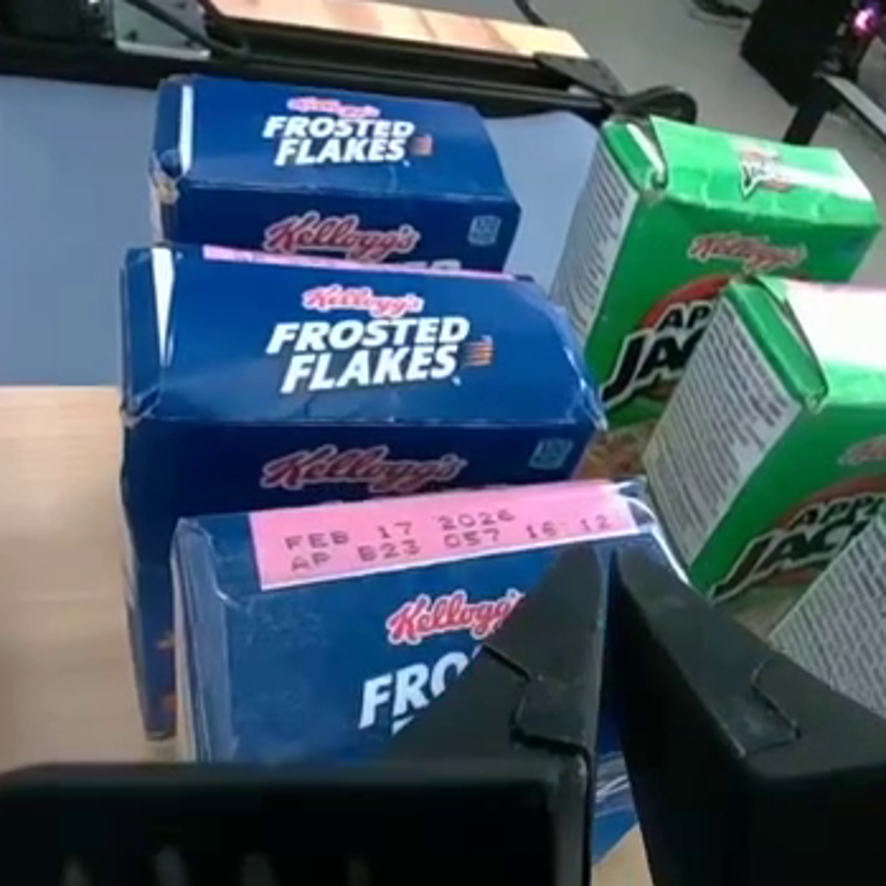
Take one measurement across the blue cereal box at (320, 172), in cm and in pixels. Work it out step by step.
Actual size ~ 7.1 cm
Opposite edges: (154, 156), (508, 191)
Size in pixels = sqrt((508 - 154)**2 + (191 - 156)**2) = 356 px
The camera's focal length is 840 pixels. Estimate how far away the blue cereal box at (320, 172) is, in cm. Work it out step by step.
Depth = focal length * actual size / size in pixels = 840 * 7.1 / 356 = 16.8 cm
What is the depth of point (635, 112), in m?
0.60
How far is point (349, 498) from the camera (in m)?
0.13
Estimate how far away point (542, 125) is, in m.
0.58
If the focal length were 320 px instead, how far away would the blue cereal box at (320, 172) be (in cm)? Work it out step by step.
Depth = focal length * actual size / size in pixels = 320 * 7.1 / 356 = 6.4 cm
